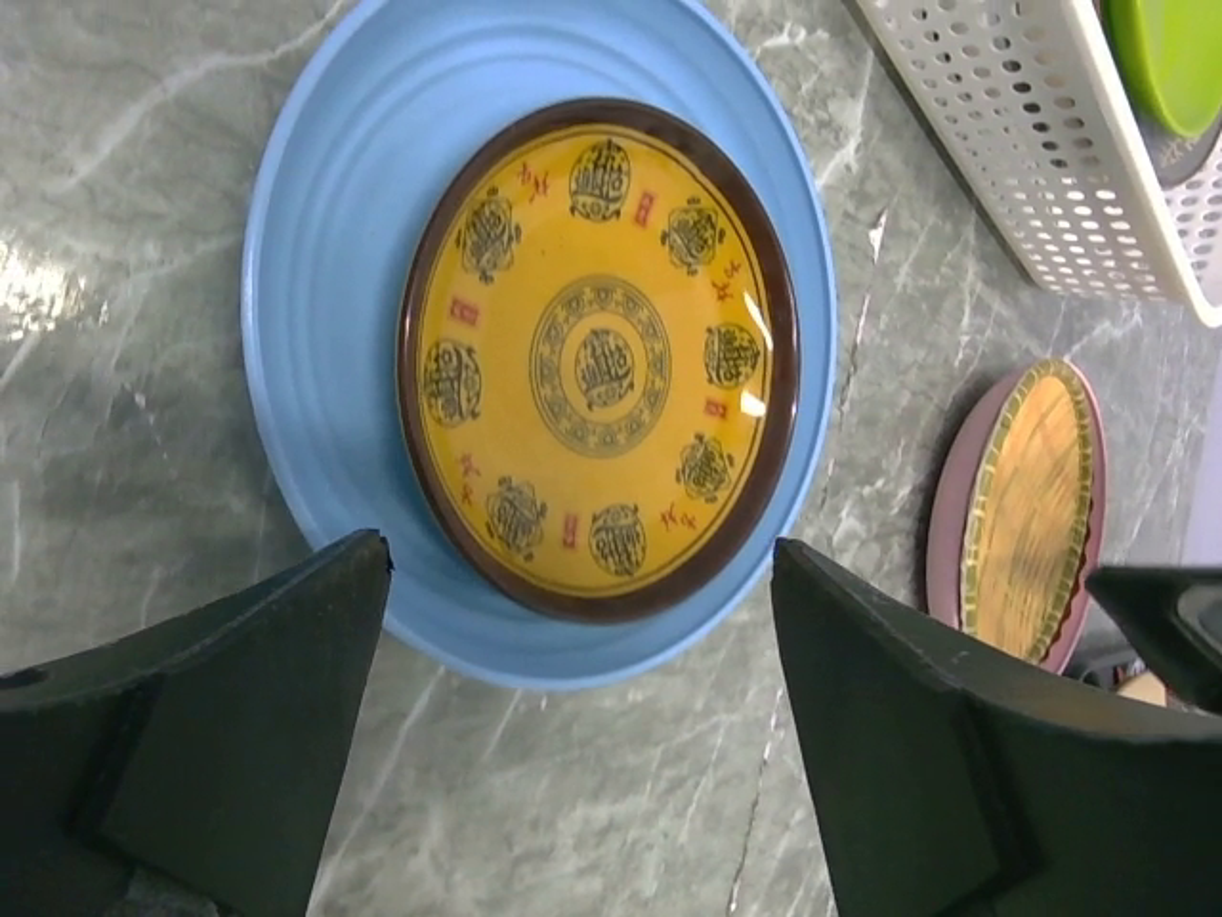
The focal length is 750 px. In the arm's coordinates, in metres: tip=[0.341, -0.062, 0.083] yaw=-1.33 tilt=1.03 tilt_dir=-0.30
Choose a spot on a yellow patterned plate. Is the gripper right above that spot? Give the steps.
Yellow patterned plate: pixel (600, 329)
Where the gripper would land: (457, 524)
Offset right in the picture ≈ 0.054 m
Offset up in the picture ≈ 0.054 m
Picture right, in the arm's axes = (cos(yaw), sin(yaw)) = (cos(-1.33), sin(-1.33)) = (0.238, -0.971)
Picture up, in the arm's axes = (-sin(yaw), cos(yaw)) = (0.971, 0.238)
Move = offset right × picture right + offset up × picture up = 0.054 × (0.238, -0.971) + 0.054 × (0.971, 0.238) = (0.065, -0.040) m
Target = tip + move = (0.341, -0.062) + (0.065, -0.040) = (0.406, -0.102) m
Distance to move = √(0.065² + (-0.040)²) = 0.076 m
Lined up (within 0.02 m)? 0.076 ≥ 0.02, so no
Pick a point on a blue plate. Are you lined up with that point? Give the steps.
Blue plate: pixel (413, 81)
Where the gripper would land: (457, 524)
Offset right in the picture ≈ -0.014 m
Offset up in the picture ≈ 0.103 m
Picture right, in the arm's axes = (cos(yaw), sin(yaw)) = (cos(-1.33), sin(-1.33)) = (0.238, -0.971)
Picture up, in the arm's axes = (-sin(yaw), cos(yaw)) = (0.971, 0.238)
Move = offset right × picture right + offset up × picture up = -0.014 × (0.238, -0.971) + 0.103 × (0.971, 0.238) = (0.097, 0.038) m
Target = tip + move = (0.341, -0.062) + (0.097, 0.038) = (0.438, -0.024) m
Distance to move = √(0.097² + 0.038²) = 0.104 m
Lined up (within 0.02 m)? 0.104 ≥ 0.02, so no
